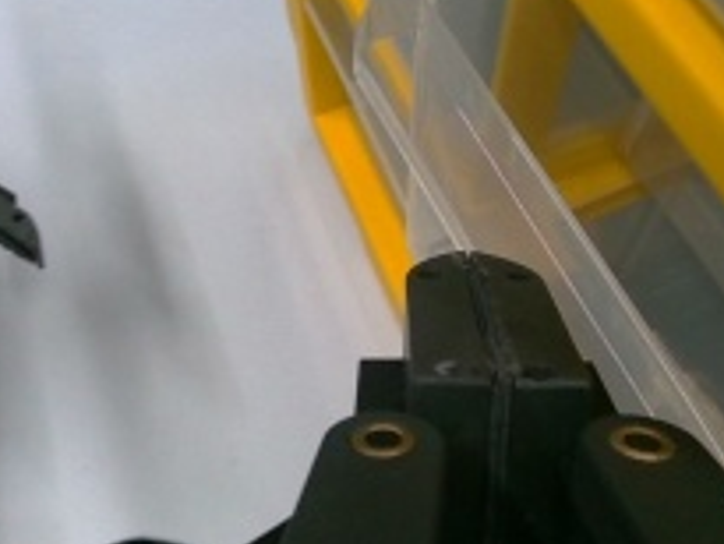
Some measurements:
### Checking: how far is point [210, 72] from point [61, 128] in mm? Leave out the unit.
75

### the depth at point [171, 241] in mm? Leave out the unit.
339

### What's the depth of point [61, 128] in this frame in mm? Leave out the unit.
368

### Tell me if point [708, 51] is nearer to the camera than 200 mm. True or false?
true

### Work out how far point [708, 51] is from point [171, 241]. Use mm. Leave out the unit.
274

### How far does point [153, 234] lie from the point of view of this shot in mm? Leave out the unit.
341

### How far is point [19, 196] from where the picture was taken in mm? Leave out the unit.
352

